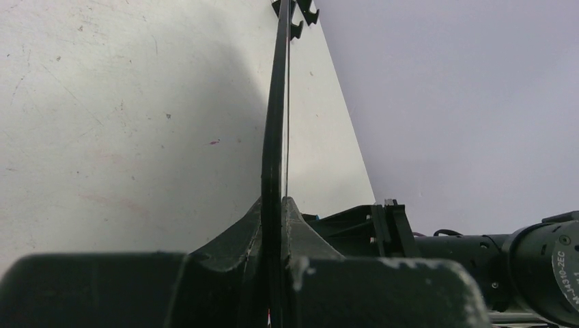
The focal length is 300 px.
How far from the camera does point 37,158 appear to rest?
0.561ft

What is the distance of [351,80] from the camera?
0.772m

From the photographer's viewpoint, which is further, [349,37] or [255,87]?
[349,37]

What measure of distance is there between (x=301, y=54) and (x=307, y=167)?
0.247 meters

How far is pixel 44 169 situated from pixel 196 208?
0.379 ft

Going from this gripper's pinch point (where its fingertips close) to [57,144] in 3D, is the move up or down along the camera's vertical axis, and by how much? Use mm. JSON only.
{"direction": "up", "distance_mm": 31}

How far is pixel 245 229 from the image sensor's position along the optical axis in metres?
0.098

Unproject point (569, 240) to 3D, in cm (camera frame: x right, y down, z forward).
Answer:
(14.6, 3.8, 15.1)

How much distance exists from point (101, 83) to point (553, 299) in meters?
0.312

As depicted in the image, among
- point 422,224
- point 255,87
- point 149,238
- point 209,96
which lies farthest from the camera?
point 422,224

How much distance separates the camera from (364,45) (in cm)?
74.3

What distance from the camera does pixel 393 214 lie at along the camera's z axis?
243mm

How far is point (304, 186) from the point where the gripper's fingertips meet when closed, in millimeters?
301

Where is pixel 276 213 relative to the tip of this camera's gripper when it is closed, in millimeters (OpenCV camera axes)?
(2, -3, -56)

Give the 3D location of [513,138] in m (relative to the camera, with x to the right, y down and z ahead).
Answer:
(0.486, -0.063, 0.627)

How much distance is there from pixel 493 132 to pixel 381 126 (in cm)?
24.3

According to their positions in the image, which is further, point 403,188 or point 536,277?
point 403,188

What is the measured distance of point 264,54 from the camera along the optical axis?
1.475ft

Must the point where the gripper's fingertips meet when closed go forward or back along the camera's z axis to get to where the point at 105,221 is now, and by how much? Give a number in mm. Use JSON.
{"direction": "forward", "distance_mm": 44}

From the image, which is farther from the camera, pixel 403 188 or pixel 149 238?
pixel 403 188

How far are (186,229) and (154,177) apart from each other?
5.0 cm

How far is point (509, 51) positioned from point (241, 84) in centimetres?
58.7

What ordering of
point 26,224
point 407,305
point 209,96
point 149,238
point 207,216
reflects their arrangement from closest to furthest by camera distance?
point 407,305 → point 26,224 → point 149,238 → point 207,216 → point 209,96

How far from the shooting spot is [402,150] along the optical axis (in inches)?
29.13

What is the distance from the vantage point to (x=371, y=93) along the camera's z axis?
0.754 metres

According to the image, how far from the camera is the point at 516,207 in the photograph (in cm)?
64.4

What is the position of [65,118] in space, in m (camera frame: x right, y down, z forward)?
(-0.144, -0.032, 0.189)
